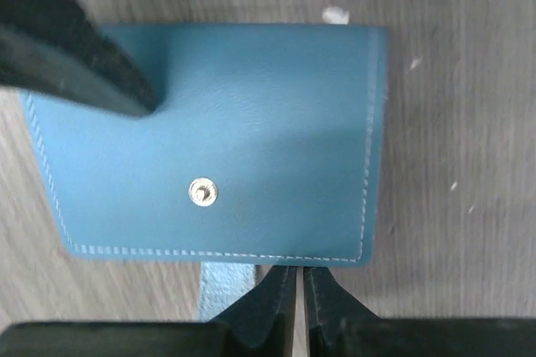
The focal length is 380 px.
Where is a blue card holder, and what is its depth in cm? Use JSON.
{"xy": [264, 124], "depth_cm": 10.6}
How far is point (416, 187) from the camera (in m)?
0.136
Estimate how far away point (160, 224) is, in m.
0.119
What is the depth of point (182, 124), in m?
0.107
